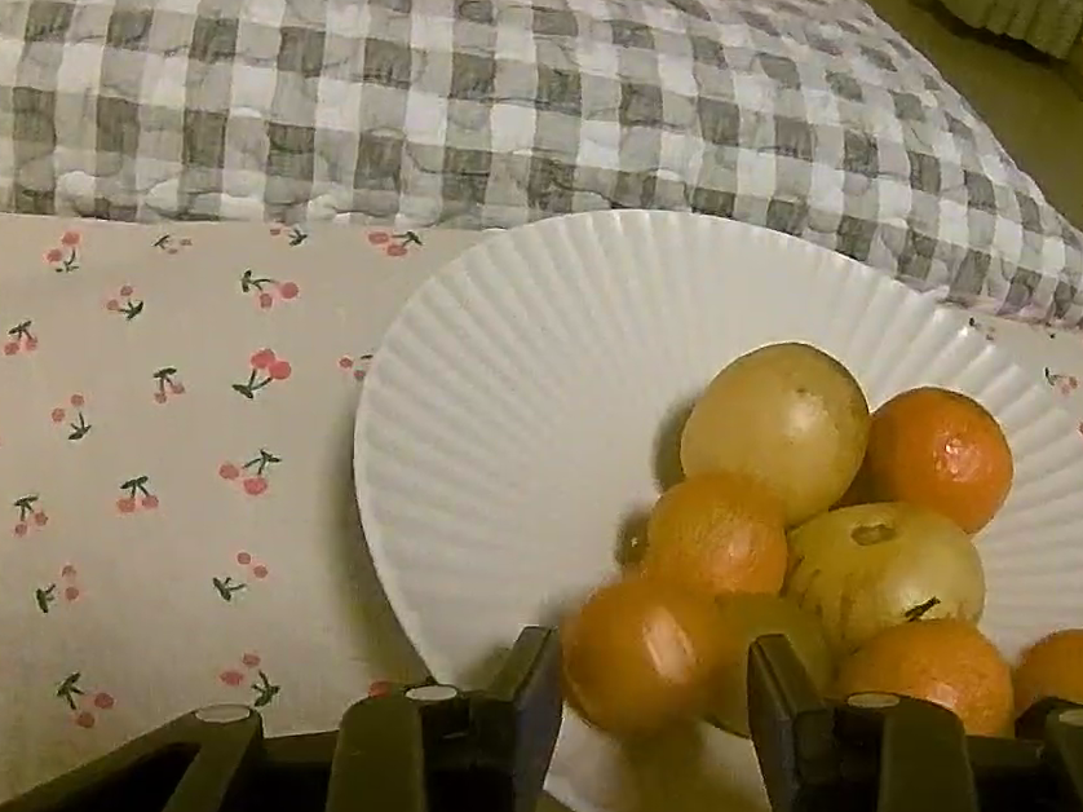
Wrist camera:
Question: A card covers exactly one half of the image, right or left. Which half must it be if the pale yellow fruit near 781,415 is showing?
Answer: Left.

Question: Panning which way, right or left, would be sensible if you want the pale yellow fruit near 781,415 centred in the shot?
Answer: Right.

